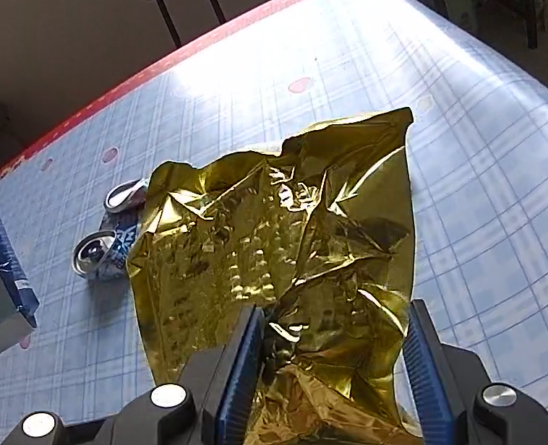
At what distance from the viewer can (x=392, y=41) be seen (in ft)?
1.295

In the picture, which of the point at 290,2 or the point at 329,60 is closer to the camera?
the point at 329,60

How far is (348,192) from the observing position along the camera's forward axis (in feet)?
0.421

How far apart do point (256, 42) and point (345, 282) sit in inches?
18.97

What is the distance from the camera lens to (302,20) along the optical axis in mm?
512

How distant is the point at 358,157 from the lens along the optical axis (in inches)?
5.22

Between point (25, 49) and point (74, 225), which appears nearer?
point (74, 225)

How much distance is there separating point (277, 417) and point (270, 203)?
0.063 meters

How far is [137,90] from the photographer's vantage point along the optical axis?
624 mm

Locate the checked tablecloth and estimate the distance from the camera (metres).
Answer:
(512, 188), 0.242 metres

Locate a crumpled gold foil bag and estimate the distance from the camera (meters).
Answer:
(288, 223), 0.130 meters

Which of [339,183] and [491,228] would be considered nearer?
[339,183]

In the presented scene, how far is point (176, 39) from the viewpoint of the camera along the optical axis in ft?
3.958

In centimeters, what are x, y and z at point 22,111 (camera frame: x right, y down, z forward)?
(-93.1, -38.5, 140.9)

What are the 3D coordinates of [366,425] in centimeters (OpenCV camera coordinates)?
(2.2, 5.1, 10.1)

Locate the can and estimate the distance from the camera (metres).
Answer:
(111, 238), 0.411 metres

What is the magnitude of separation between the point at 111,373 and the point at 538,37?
5.214 ft

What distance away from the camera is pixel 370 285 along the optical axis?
11.8 centimetres

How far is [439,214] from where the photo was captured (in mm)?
280

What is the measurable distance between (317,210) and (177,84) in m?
0.494
